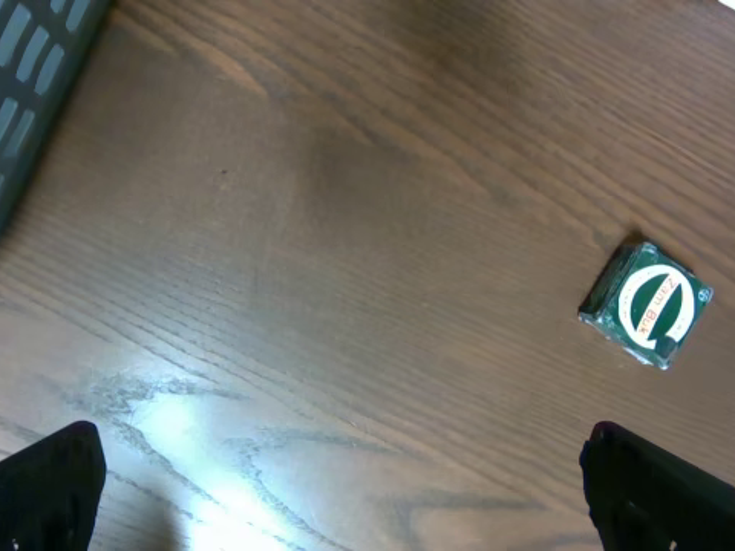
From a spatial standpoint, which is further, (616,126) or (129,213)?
(616,126)

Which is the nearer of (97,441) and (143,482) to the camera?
(97,441)

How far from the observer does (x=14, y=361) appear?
0.290m

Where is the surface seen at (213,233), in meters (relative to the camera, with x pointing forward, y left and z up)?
(0.310, 0.098, 0.027)

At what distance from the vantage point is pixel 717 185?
0.374 metres

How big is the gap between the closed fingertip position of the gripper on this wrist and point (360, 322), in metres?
0.235

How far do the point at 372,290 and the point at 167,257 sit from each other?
0.435 feet

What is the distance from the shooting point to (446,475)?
13.56 inches

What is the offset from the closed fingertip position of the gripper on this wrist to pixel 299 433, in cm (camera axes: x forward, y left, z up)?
(23.0, 3.9, -7.0)

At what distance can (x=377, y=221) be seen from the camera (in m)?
0.329

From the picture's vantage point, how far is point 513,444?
1.158ft

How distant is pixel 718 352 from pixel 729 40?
22.7 centimetres

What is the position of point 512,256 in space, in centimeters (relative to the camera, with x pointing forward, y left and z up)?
(34.7, -9.8, 1.3)

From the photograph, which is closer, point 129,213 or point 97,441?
point 97,441

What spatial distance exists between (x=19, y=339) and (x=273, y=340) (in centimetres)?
15.5

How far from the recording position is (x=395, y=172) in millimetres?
330

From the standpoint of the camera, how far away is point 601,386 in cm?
36.3

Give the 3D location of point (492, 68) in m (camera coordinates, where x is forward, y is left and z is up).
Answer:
(0.339, -0.083, 0.140)

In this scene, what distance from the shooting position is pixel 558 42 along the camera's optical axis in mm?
347

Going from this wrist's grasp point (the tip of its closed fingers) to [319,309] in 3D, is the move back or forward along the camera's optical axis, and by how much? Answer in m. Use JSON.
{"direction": "forward", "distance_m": 0.229}

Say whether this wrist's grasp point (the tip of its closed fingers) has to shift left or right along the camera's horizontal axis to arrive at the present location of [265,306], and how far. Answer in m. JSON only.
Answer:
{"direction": "left", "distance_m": 0.059}

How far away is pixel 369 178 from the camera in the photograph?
327mm

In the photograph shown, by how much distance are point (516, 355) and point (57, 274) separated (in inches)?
11.98

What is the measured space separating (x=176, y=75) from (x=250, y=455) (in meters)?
0.246

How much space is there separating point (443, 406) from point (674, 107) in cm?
26.9

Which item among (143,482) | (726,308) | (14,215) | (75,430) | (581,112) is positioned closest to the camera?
(75,430)

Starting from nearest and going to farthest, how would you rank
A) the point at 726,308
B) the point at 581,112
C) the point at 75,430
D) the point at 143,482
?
the point at 75,430 < the point at 143,482 < the point at 581,112 < the point at 726,308
